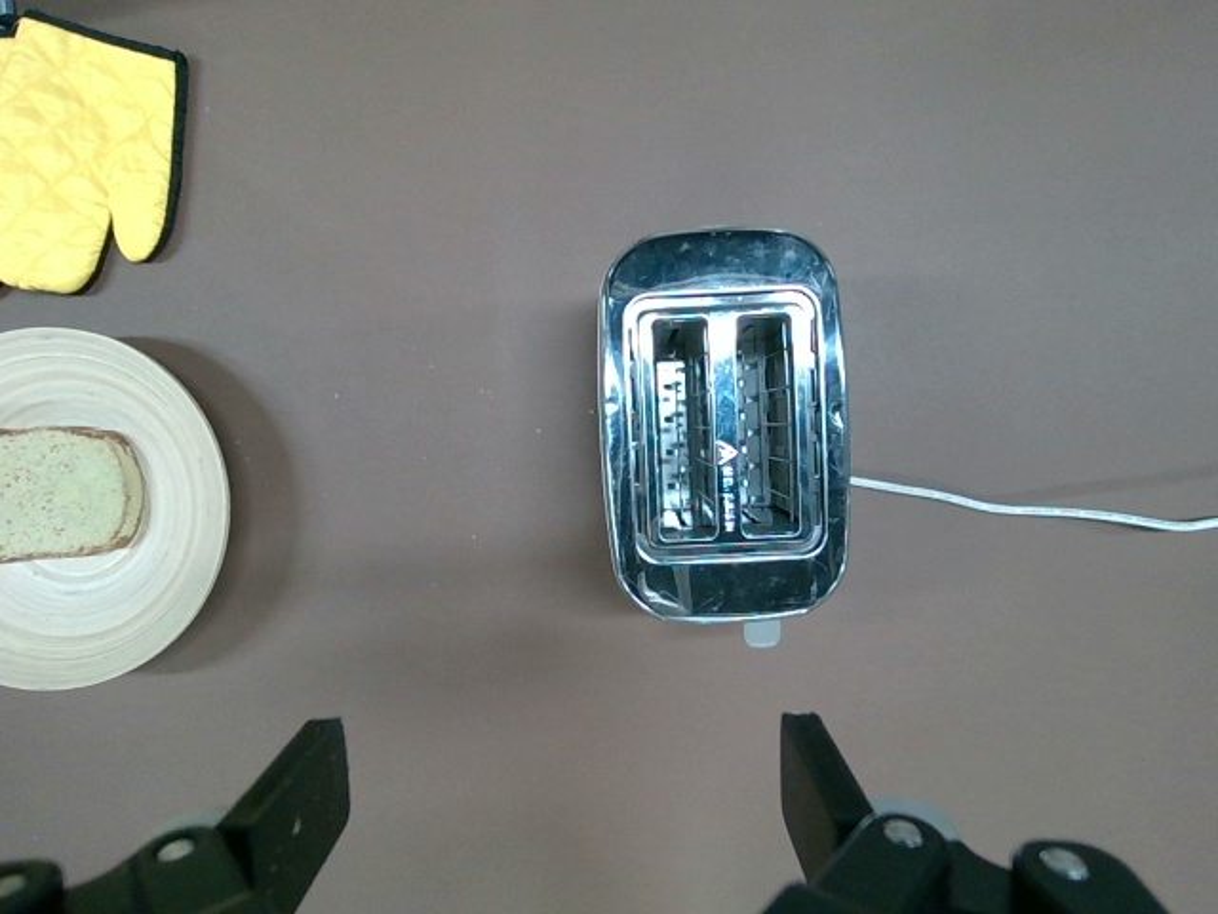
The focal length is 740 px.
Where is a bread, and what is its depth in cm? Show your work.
Location: (69, 480)
Edges: (72, 429), (72, 555)
Span in the image = 555 - 429 = 126 px
Real span ≈ 10.4 cm
Distance = focal length × real span / span in the image = 740 × 10.4 / 126 = 61.1 cm
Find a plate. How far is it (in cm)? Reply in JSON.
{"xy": [82, 619], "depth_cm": 64.4}
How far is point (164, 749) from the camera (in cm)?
66.9
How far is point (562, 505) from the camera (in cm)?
64.7
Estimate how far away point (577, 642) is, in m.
0.653
